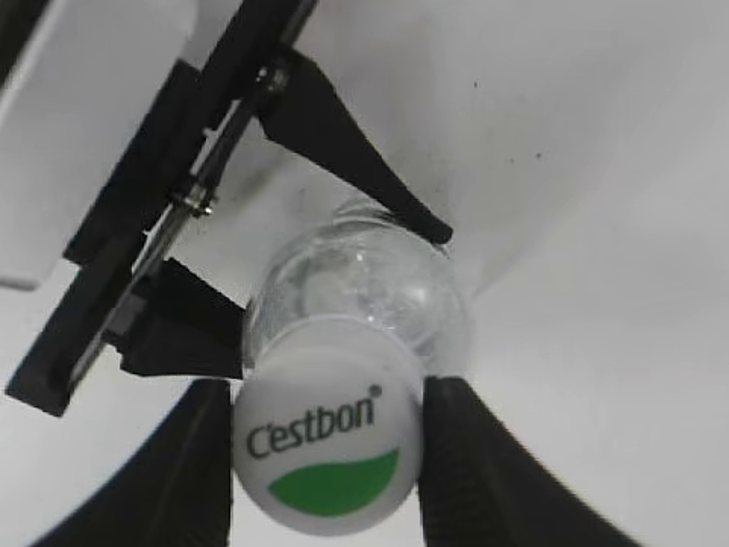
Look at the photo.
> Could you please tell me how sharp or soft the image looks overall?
Somewhat soft and slightly blurry
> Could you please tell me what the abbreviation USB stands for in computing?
Universal Serial Bus
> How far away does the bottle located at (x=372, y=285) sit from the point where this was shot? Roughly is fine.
15cm.
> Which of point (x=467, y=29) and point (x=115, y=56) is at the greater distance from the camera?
Point (x=467, y=29).
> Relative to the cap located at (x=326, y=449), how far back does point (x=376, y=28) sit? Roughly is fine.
17cm.
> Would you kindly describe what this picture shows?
A clear bottle with a white cap marked with a brand name and a green shape is seen up close among black gripper parts, against a pale surface.
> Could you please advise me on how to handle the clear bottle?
Grip it gently but firmly around its sides, so that the thin-looking clear body isn't crushed.
